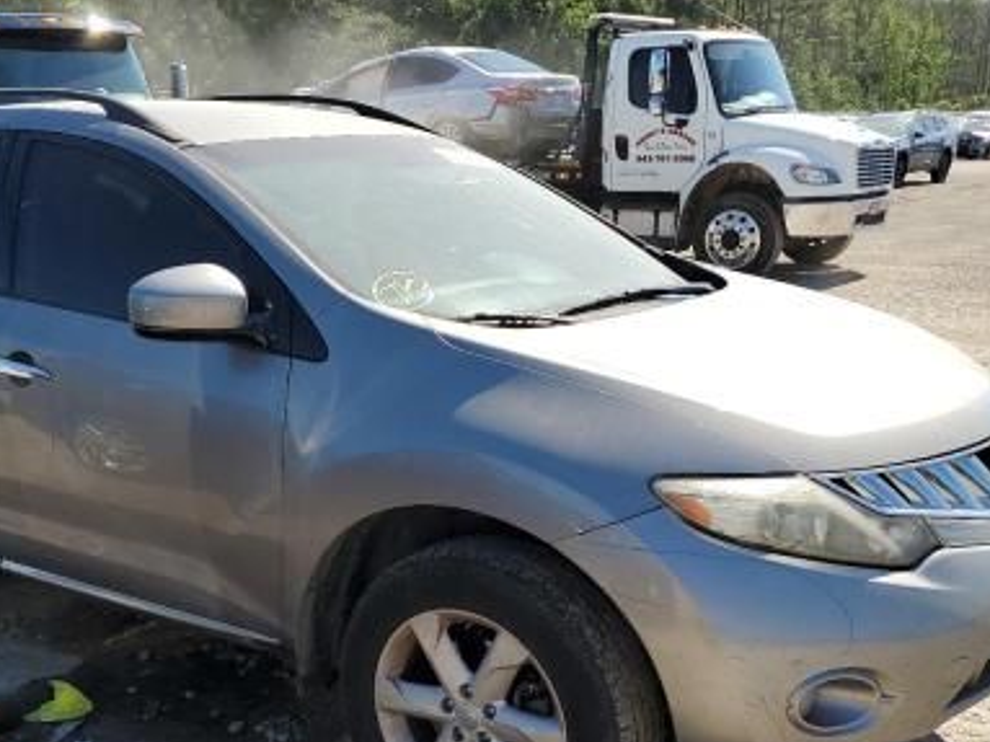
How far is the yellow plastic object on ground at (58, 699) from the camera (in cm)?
408.2
